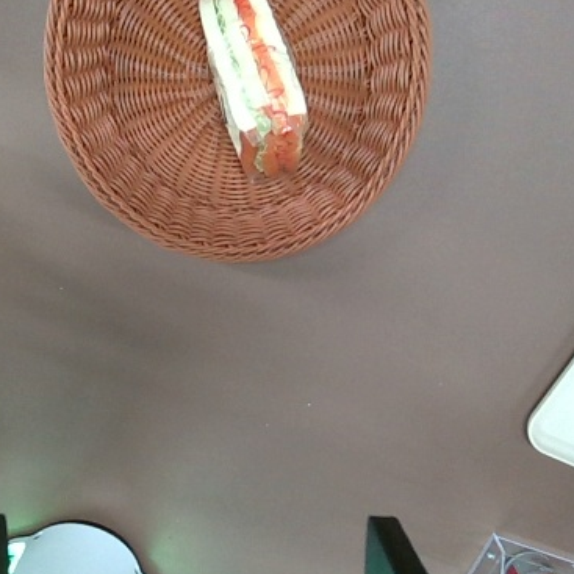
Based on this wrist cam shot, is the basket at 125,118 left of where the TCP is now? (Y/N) Y
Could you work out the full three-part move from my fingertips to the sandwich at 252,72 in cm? right 2, up 18, forward 28
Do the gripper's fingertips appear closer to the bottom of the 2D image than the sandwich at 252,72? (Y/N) Y
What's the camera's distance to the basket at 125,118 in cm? 52
